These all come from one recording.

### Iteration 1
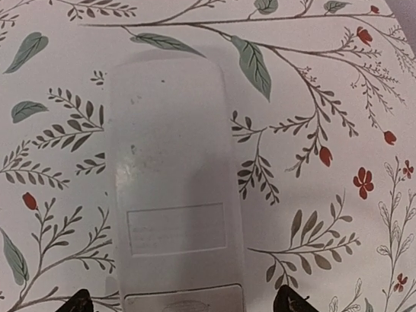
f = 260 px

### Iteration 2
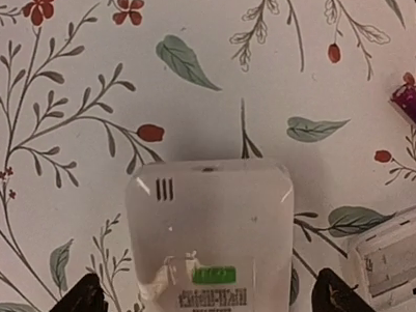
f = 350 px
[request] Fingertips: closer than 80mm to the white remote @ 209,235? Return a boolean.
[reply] true
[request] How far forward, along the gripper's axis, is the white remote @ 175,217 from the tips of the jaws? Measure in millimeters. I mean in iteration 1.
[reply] 19
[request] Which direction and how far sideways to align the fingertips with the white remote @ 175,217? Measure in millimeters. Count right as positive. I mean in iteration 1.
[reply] -3
